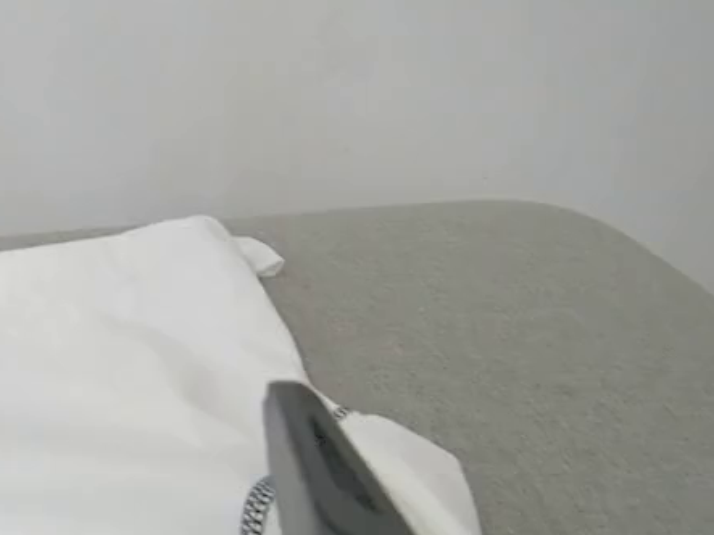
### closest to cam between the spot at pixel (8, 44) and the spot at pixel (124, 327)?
the spot at pixel (124, 327)

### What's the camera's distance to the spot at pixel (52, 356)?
12.5 inches

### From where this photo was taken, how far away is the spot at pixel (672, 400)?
14.7 inches

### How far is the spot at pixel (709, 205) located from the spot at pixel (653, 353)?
17.3 inches

